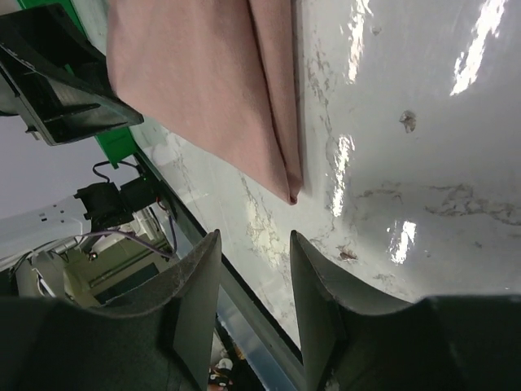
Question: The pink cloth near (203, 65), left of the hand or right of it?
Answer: Left

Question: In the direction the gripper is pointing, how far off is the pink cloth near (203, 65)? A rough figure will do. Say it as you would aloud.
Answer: Six centimetres

